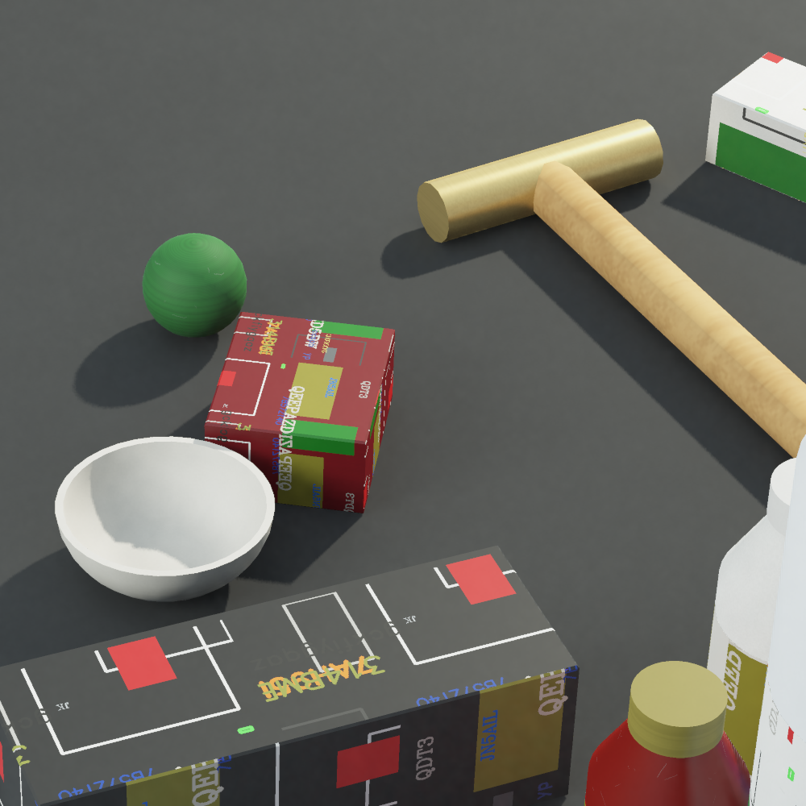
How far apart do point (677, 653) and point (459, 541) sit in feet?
0.328

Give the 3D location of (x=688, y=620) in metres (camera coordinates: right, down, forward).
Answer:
(0.106, 0.081, 1.208)

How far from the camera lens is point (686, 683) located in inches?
39.61

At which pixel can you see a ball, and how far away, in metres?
[194,285], 1.308 metres

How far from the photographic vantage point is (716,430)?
1.300 m

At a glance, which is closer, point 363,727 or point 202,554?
point 363,727

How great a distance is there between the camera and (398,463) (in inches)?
50.23

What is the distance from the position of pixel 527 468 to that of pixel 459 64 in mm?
300

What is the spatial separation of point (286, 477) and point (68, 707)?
7.86 inches

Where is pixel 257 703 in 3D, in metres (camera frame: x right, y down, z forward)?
(-0.048, 0.099, 1.075)

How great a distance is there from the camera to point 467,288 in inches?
54.00

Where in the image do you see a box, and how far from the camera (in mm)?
(305, 406), 1245 mm

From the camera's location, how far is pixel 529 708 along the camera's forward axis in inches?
43.20

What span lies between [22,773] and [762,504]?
13.77 inches

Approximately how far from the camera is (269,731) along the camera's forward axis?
3.492ft

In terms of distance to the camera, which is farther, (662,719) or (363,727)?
(363,727)

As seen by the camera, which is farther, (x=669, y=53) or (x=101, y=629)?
(x=669, y=53)

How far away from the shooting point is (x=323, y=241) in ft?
4.578

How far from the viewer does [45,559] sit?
122.3 centimetres
